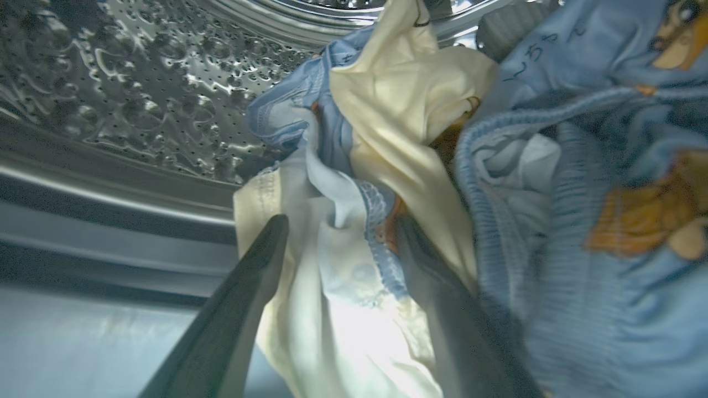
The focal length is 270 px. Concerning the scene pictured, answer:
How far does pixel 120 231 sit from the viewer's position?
0.111 m

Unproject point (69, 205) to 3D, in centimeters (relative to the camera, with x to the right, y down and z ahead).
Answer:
(-11.1, 0.5, 10.2)

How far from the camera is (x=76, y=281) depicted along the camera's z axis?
9.7cm

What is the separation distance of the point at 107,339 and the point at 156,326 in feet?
0.053

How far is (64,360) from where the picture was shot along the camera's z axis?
0.285 feet

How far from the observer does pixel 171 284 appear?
0.115 m

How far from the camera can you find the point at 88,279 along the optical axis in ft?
0.327

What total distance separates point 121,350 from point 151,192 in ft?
0.216

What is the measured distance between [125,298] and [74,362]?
25 millimetres

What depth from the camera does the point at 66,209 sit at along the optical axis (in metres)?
0.101

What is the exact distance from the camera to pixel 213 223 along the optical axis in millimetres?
131

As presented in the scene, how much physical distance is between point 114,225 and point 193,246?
32 mm

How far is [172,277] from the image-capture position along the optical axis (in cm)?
11.6

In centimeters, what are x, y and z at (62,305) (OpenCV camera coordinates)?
(-10.4, 4.1, 9.2)

